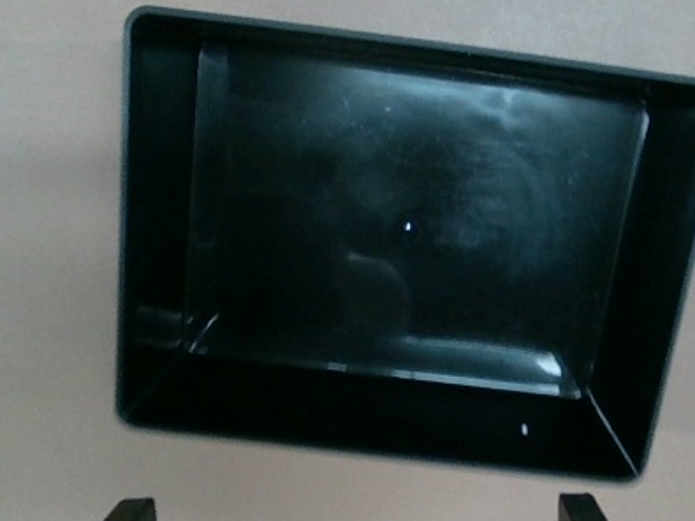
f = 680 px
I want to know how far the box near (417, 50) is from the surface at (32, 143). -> 28.1 cm.
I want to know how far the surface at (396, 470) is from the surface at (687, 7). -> 38.5 cm.
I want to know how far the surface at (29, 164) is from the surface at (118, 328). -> 16.1 cm.
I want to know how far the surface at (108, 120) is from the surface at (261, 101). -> 10.6 cm.
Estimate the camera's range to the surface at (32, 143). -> 48.3 cm.
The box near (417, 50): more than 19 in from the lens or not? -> Nope.
